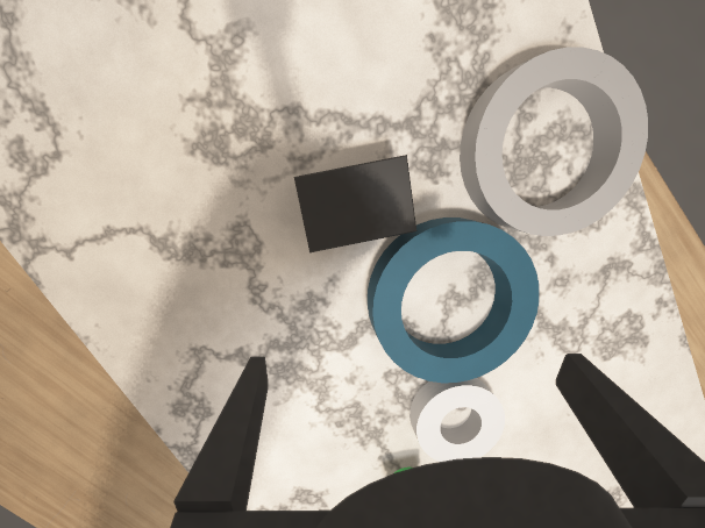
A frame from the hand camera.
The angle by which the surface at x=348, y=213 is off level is 0 deg.
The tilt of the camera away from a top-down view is 15 deg.
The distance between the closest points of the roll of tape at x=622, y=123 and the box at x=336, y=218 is 1.8 inches.
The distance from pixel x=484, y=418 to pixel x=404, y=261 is 5.5 inches.
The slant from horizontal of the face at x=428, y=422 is 0 deg.
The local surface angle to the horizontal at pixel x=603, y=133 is 90 deg.
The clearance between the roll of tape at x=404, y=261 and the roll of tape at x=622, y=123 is 0.2 inches.
